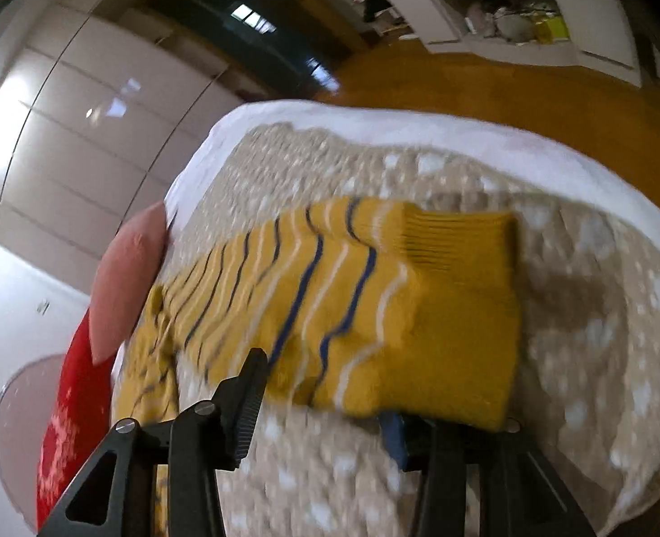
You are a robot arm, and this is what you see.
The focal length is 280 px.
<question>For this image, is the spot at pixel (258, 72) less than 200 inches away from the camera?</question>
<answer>Yes.</answer>
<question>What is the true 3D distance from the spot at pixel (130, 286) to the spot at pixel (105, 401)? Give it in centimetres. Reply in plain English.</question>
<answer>The estimated distance from the spot at pixel (105, 401) to the spot at pixel (130, 286) is 43.3 centimetres.</answer>
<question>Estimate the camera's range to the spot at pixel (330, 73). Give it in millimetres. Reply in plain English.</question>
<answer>In this image, the depth of the spot at pixel (330, 73) is roughly 2075 millimetres.</answer>
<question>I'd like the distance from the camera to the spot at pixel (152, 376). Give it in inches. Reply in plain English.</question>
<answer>The distance between the lens and the spot at pixel (152, 376) is 10.0 inches.</answer>
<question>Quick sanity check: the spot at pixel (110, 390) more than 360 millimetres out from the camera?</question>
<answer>Yes.</answer>
